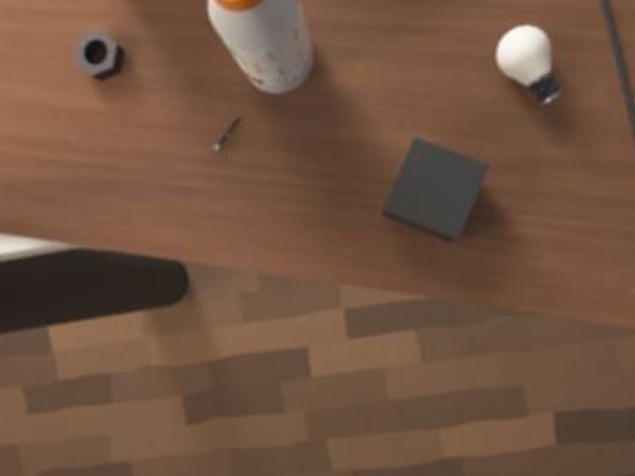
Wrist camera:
What's the spatial distance between the cube at (435, 190) and the bottle at (256, 11)?
Answer:
129 mm.
The cube at (435, 190) — depth?
Answer:
348 mm.
depth from camera for the nut at (92, 47)
Answer:
408 mm.
how far is the spot at pixel (313, 328) from the bulb at (530, 61) in real life
Answer:
746 mm.
